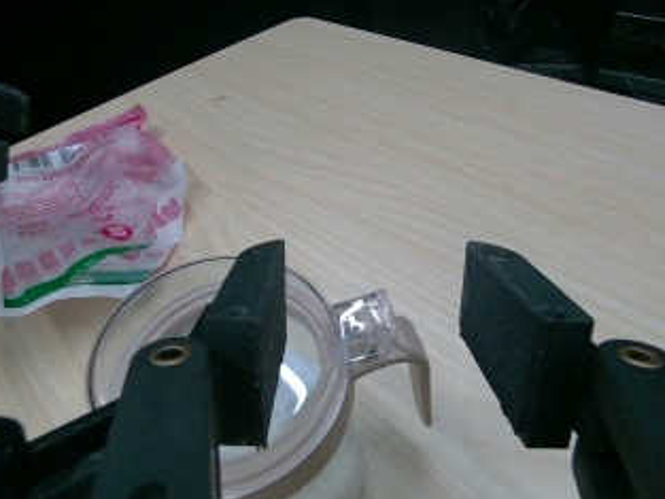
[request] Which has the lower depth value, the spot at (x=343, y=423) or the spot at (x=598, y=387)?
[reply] The spot at (x=598, y=387)
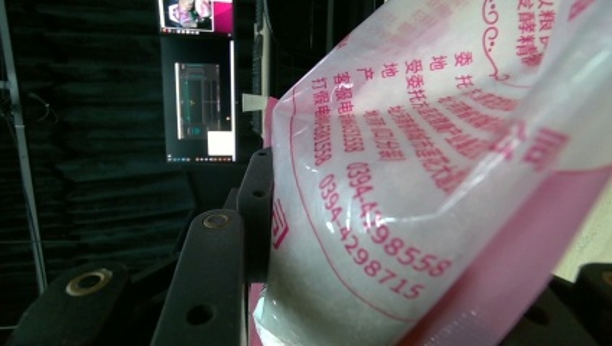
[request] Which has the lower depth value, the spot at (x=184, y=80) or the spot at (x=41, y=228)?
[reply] The spot at (x=184, y=80)
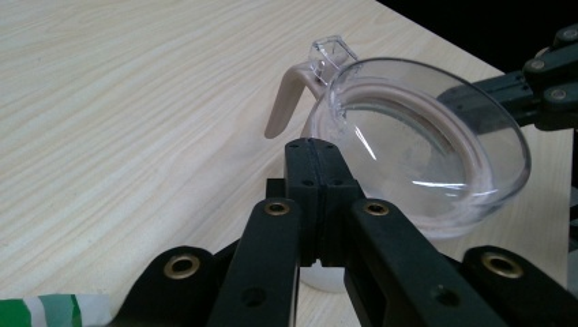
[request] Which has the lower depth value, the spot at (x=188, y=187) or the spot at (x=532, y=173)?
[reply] The spot at (x=188, y=187)
